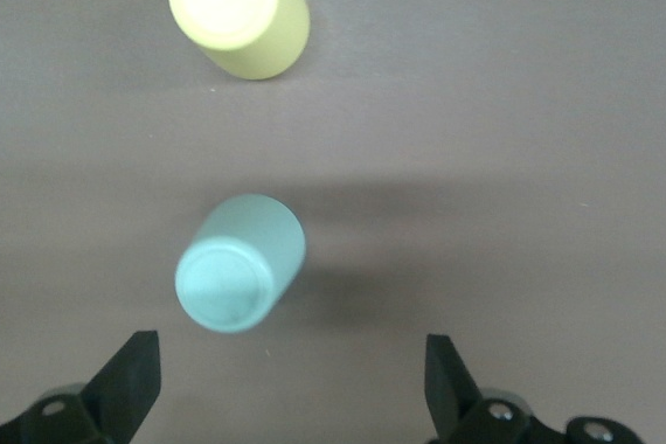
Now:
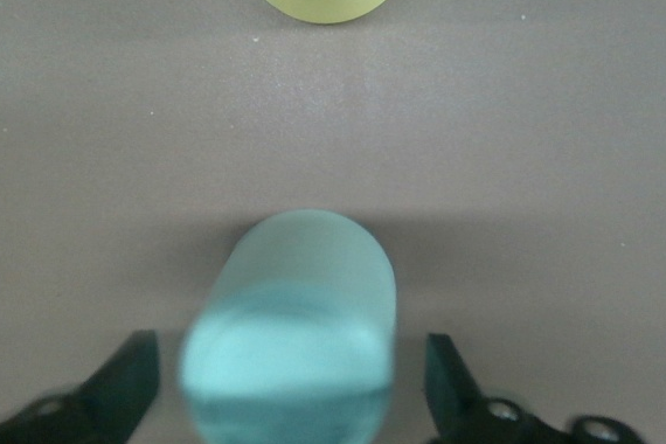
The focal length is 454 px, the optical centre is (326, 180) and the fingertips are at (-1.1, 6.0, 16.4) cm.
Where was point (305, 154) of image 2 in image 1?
[246, 158]
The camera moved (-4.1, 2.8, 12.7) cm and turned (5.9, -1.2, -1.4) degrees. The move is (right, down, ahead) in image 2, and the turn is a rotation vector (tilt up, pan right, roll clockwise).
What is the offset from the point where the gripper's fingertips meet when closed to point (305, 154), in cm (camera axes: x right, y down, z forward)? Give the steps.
Same point in image 1: (246, 158)
Lens distortion: small
Without the rotation = (246, 158) rotated by (-5.9, 1.2, 1.4) degrees = (256, 203)
Shift in x = 256 - 305 = -49 px
Pixels from centre = 256 - 326 = -70 px
Depth = (focal length * move right - pixels from centre * move ahead) / shift = (454 * (-4.1) - (-70) * 12.7) / (-49) = (-1861.4 - (-889)) / (-49) = -972.4 / (-49) = 19.8 cm
Right of the camera = (x - centre x) * depth / focal length = (305 - 326) * 19.8 / 454 = -0.9 cm
Down from the camera = (y - centre y) * depth / focal length = (154 - 180) * 19.8 / 454 = -1.1 cm
Offset = (right, down, depth) - fingertips = (-0.9, -1.1, 19.8) - (-1.1, 6.0, 16.4) = (0.2, -7.1, 3.4) cm
If I closed now, would that point be between the fingertips? no
